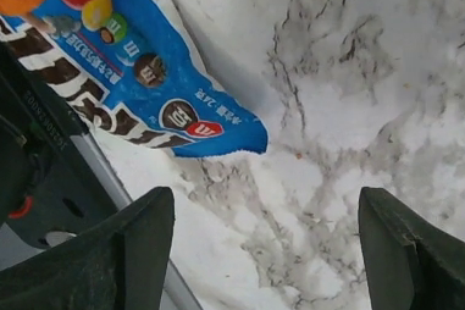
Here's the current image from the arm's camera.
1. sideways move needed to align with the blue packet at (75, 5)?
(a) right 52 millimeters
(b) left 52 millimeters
b
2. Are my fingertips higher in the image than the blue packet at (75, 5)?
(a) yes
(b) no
b
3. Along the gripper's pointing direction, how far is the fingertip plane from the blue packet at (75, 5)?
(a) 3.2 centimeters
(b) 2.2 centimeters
a
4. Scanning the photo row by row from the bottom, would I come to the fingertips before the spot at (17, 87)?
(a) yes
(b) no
a
